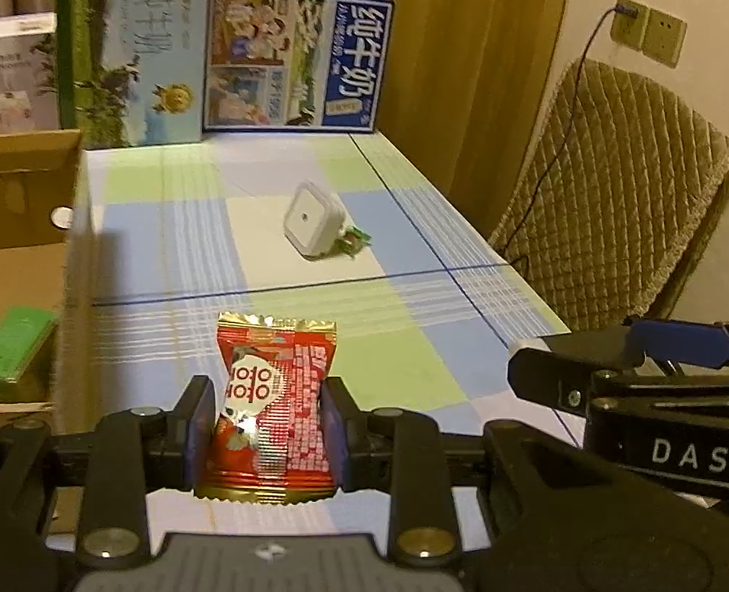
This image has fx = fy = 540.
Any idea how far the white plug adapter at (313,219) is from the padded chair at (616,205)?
The distance is about 65.3 centimeters.

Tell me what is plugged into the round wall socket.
The sockets are square; a dark cable is plugged in.

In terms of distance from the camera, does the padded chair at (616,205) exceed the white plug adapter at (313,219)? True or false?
true

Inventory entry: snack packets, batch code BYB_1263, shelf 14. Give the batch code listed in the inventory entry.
BYB_1263

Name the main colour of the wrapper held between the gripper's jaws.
The wrapper is mainly red.

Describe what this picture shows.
A black gripper holds a small wrapped snack above a table with a checked cover, with a white device, an open cardboard box, printed cartons and a quilted chair around it.

